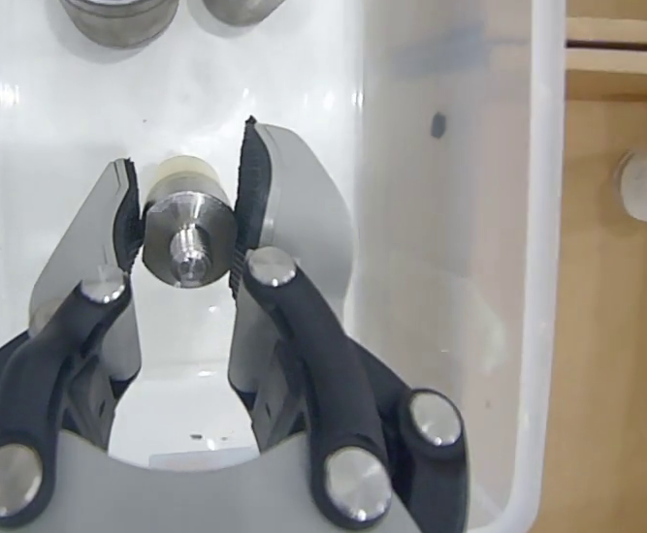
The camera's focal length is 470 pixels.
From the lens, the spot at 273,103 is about 20.9 cm away.
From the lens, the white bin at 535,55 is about 13.8 cm away.
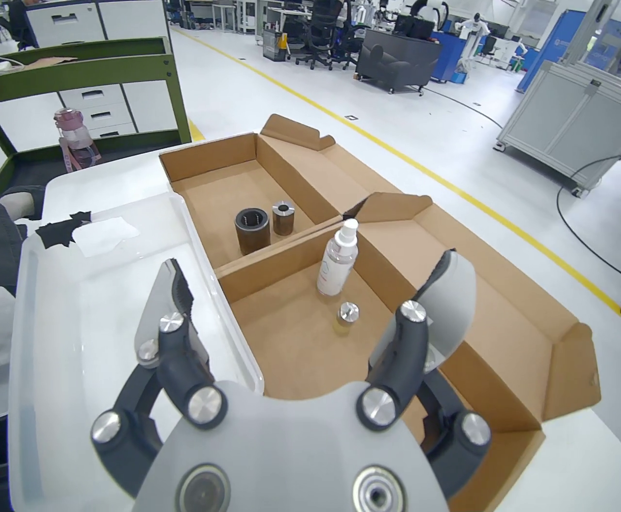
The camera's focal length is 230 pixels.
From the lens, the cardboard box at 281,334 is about 31.1 cm away.
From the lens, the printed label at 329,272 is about 30.7 cm away.
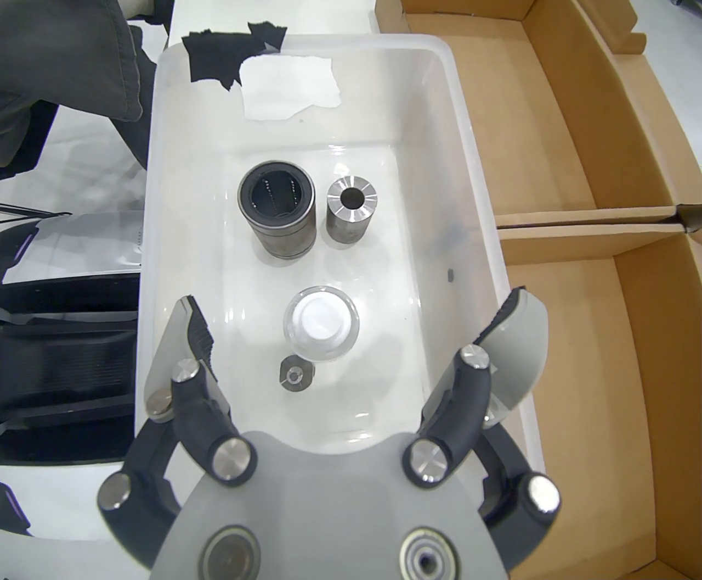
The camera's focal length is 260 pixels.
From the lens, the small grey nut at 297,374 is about 17.6 cm away.
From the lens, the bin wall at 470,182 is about 15.4 cm away.
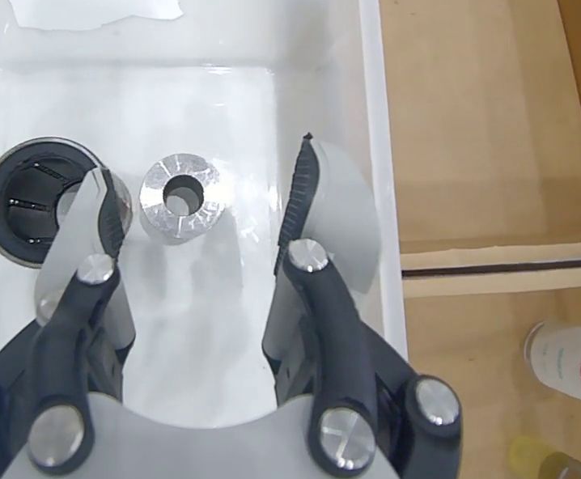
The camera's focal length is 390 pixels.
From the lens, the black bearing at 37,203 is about 15.6 cm away.
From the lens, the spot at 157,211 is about 16.4 cm away.
